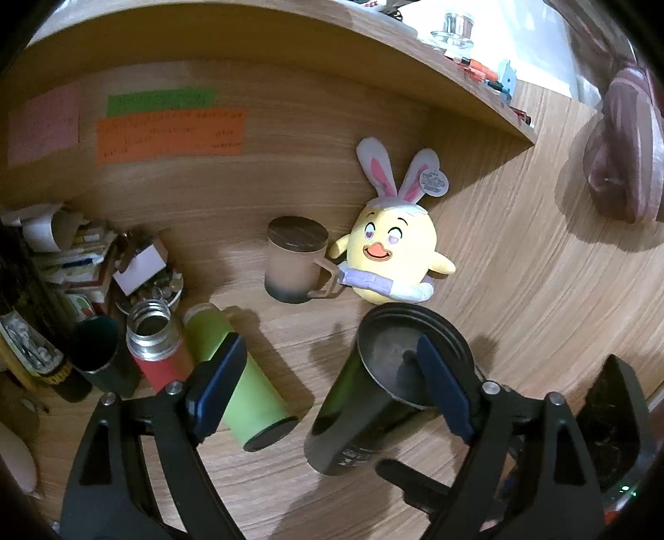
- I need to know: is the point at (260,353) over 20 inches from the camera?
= no
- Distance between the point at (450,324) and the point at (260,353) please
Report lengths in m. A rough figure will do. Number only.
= 0.26
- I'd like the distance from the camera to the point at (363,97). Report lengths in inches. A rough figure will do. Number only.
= 13
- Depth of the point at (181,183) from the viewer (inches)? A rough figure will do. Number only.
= 11
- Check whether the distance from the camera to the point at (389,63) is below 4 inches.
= no
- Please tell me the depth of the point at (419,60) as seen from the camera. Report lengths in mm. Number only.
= 116
